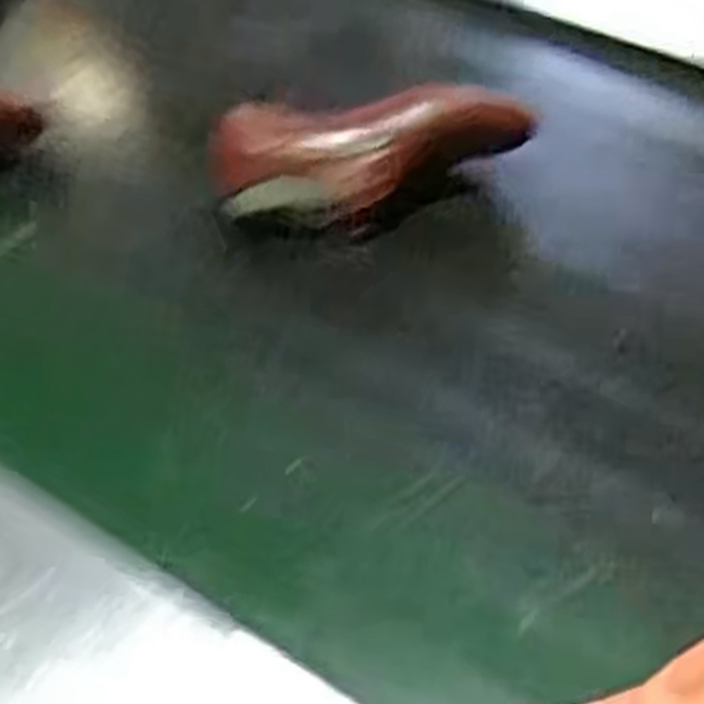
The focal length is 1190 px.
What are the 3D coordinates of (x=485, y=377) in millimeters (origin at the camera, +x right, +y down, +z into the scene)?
(107, 20, 954)

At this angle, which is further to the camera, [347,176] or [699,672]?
[347,176]

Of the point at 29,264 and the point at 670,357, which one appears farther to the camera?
the point at 29,264

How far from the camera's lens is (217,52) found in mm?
1320

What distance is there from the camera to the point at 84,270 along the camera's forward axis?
1.206m

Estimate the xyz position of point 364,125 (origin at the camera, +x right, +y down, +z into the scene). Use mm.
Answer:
(11, -199, 1040)

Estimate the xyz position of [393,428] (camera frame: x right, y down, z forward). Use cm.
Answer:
(3.2, 5.7, 89.8)

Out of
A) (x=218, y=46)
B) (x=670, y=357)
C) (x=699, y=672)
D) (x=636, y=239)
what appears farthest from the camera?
(x=218, y=46)

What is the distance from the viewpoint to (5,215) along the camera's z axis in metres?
1.175

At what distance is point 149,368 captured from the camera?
126.4 centimetres

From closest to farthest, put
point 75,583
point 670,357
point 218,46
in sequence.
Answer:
point 75,583
point 670,357
point 218,46

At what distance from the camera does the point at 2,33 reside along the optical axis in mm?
1516

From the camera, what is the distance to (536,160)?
111.3 cm

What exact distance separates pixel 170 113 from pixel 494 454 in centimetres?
68.7

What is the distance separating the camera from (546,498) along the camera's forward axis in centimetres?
85.9

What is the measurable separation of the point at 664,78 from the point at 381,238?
37.1cm

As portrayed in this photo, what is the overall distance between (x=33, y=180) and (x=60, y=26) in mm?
409

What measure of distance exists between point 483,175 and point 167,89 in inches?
17.73

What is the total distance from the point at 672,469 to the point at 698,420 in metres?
0.062

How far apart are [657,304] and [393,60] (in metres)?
0.451

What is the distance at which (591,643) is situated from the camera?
81.5 cm

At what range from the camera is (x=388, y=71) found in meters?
1.318

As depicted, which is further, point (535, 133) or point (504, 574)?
point (535, 133)
